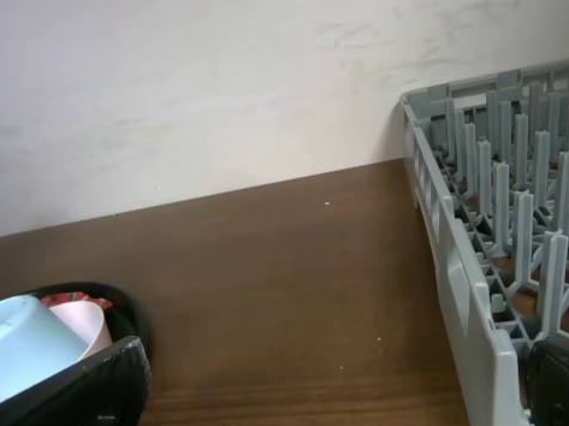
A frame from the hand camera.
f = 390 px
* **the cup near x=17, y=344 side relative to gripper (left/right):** Left
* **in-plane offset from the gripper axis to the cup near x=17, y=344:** 23.6 centimeters left, 13.8 centimeters down
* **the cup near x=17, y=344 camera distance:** 29.0 centimeters
